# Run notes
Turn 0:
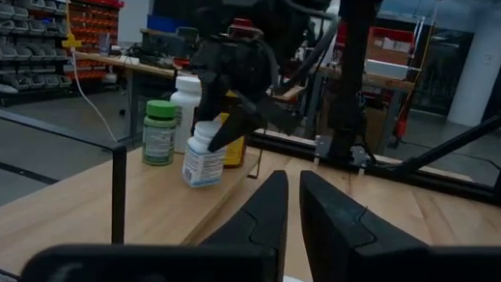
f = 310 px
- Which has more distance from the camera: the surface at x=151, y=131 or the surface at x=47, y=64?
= surface at x=47, y=64
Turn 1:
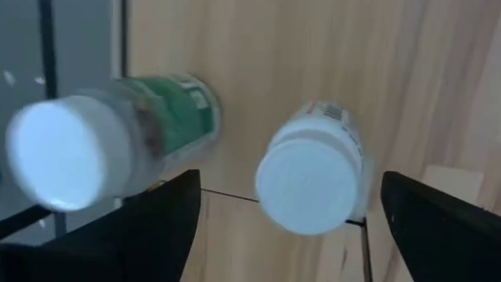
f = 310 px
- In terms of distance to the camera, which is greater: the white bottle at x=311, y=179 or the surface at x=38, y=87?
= surface at x=38, y=87
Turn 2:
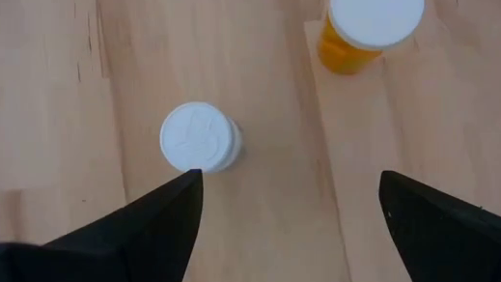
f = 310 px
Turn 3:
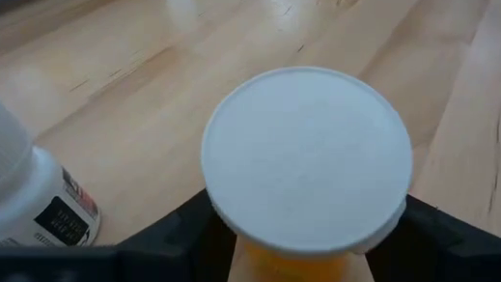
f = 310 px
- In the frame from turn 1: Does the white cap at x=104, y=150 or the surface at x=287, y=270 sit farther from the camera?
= surface at x=287, y=270
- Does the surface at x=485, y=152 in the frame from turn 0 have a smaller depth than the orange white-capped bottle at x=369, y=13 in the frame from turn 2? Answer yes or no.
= no
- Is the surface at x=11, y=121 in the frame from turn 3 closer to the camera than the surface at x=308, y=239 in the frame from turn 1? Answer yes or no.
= yes
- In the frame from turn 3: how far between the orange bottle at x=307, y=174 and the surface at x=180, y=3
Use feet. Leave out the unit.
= 1
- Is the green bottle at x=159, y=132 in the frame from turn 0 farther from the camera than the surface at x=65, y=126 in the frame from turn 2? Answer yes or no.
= yes
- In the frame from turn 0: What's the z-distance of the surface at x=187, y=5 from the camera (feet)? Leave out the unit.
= 14
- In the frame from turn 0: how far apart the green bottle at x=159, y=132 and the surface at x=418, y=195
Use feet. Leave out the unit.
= 2
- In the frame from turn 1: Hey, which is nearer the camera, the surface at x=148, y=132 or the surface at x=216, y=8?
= surface at x=148, y=132
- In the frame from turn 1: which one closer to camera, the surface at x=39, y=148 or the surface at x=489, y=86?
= surface at x=39, y=148
